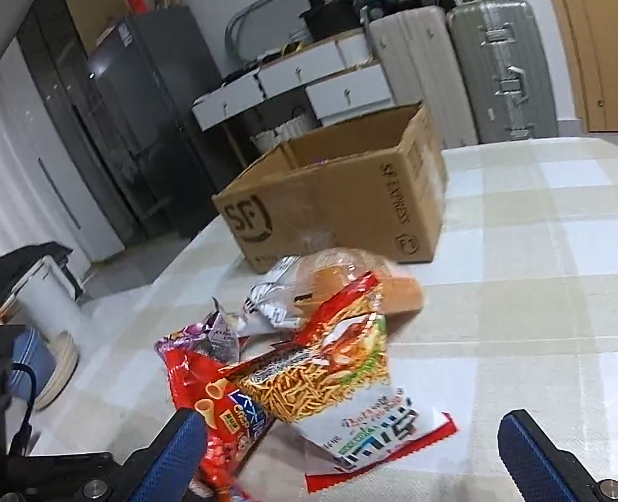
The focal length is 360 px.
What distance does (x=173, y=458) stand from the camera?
7.9 centimetres

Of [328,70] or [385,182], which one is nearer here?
[385,182]

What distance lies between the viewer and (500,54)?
1.300 m

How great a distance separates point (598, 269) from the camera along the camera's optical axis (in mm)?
227

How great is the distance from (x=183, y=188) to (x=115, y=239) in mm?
1262

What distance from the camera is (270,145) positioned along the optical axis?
2.075 meters

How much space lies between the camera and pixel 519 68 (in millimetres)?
1296

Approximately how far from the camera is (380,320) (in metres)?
0.161

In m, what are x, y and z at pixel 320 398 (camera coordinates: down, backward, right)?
(0.066, -0.153, 0.004)

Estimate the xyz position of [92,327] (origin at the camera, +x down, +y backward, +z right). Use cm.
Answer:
(19.5, -91.2, -64.7)

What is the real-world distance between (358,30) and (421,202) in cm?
166.2

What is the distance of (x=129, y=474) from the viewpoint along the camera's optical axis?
0.066m

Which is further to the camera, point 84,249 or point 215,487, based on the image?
point 84,249

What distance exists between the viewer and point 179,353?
0.228 metres

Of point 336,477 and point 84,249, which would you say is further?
point 84,249

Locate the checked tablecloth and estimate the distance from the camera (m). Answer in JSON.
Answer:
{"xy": [570, 318], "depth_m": 0.203}

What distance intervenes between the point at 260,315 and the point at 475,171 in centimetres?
35.5

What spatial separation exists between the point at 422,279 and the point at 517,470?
23.7 cm
